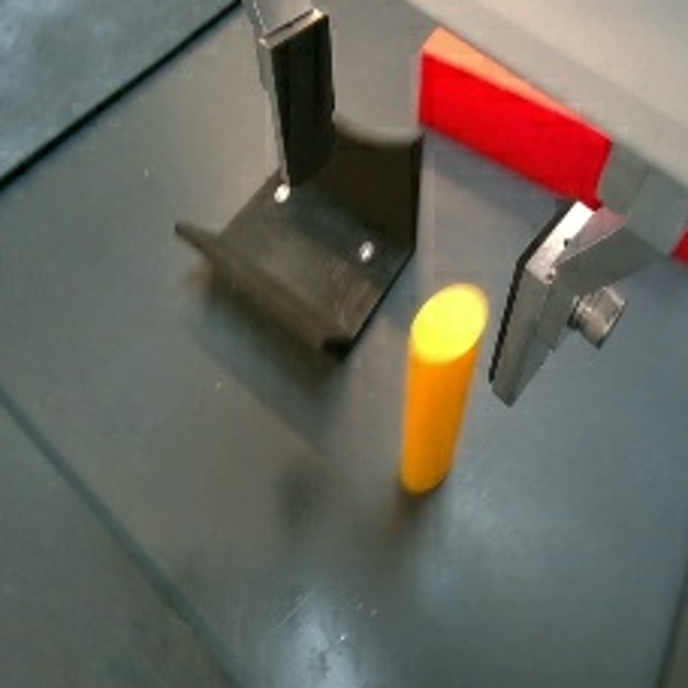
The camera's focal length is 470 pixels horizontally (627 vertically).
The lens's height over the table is 25 cm.
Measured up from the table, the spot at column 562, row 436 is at 0 cm.
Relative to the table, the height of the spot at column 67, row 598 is 3 cm.
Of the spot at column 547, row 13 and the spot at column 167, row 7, the spot at column 167, row 7 is lower.
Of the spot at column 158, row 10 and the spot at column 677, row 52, the spot at column 158, row 10 is lower.
